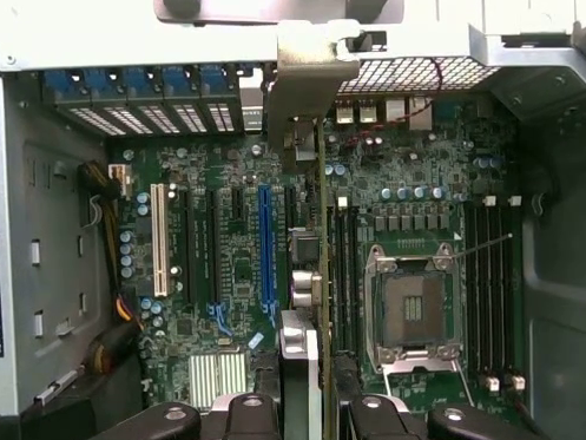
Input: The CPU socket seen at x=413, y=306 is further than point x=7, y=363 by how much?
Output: 6.2 inches
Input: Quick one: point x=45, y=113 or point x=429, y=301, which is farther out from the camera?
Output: point x=429, y=301
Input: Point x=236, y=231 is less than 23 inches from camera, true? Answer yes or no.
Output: yes
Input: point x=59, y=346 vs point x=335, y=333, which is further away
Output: point x=335, y=333
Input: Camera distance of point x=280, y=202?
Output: 14.4 inches
